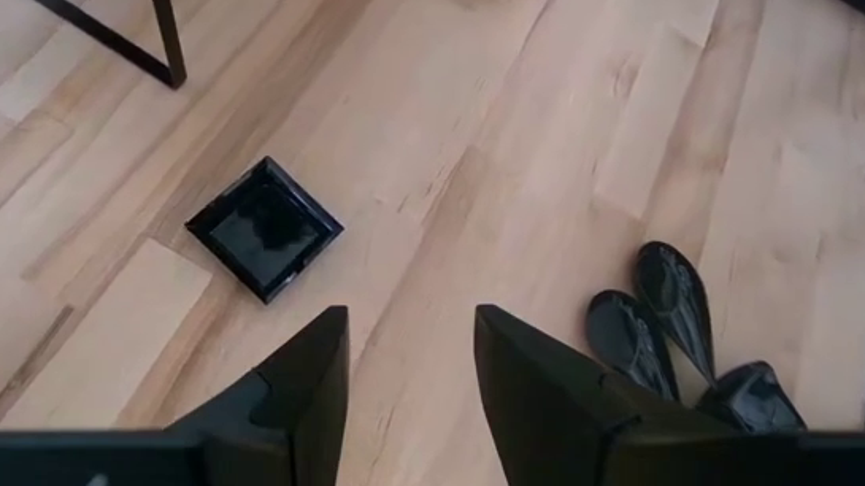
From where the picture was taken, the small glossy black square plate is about 29.2cm away.
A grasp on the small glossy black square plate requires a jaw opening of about 6.1cm.
